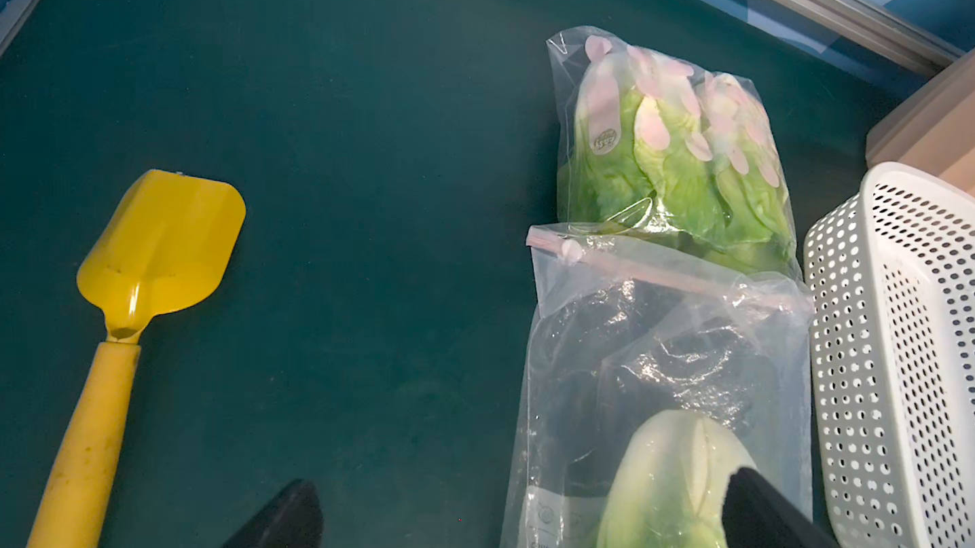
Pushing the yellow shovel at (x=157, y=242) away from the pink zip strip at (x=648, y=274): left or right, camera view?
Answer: left
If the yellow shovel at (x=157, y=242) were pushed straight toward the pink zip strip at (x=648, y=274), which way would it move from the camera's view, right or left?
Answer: right
